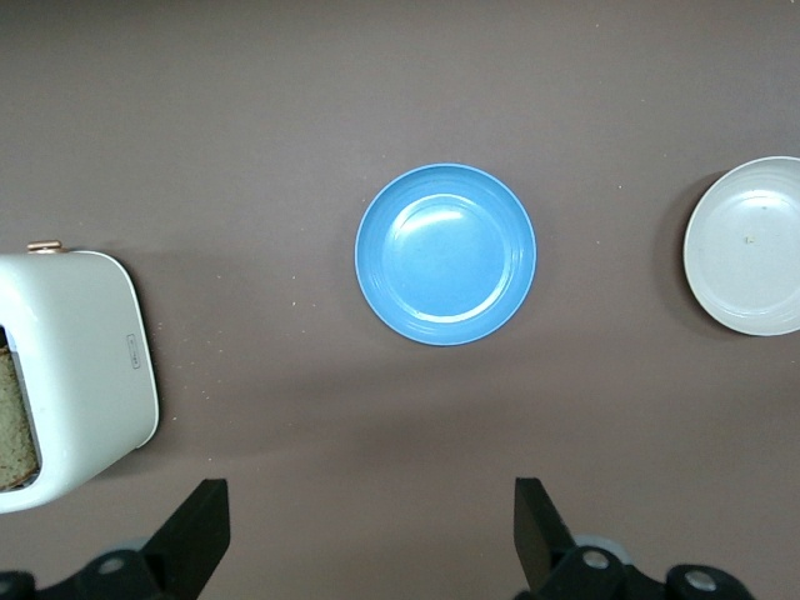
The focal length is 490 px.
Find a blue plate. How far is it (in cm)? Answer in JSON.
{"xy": [445, 240], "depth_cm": 54.4}
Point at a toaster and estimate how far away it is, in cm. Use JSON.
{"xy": [70, 315], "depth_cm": 43.2}
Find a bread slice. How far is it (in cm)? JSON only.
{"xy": [18, 450], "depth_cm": 40.1}
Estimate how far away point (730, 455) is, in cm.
58.0
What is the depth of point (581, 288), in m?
0.558
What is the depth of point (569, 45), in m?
0.531
